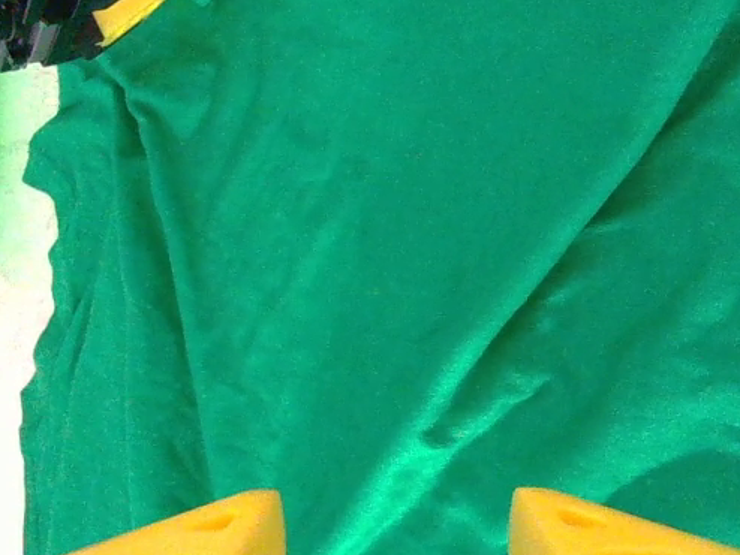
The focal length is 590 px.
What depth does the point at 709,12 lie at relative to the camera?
16.4cm

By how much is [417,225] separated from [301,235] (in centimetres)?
5.7

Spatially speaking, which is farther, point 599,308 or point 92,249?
point 92,249

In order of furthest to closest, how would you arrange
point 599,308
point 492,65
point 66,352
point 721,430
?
point 66,352
point 492,65
point 599,308
point 721,430

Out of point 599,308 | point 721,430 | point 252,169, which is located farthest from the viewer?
point 252,169

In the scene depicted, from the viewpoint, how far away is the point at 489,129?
0.202m

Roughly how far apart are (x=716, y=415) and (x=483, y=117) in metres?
0.118

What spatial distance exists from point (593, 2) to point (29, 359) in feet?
1.287

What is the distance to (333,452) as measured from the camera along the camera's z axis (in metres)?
0.231

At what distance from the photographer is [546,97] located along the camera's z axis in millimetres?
191

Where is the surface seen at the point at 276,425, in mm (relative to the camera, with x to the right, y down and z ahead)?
(-40, 63, 250)

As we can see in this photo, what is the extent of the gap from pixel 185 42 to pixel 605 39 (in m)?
0.215

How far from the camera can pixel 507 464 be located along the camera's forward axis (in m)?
0.189

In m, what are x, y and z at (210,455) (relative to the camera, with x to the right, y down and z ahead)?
(-0.074, 0.083, 0.272)

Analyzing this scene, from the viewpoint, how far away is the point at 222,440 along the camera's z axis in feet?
0.882

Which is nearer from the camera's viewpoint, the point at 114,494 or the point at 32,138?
the point at 114,494

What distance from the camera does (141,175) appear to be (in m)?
0.320

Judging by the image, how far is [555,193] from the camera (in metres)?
0.187

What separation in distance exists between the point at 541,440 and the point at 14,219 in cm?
39.6

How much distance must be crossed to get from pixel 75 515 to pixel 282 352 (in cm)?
19.4

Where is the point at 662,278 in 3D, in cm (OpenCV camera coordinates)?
(8.4, 0.0, 16.6)

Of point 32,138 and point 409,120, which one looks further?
point 32,138

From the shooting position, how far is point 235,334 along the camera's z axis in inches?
10.60
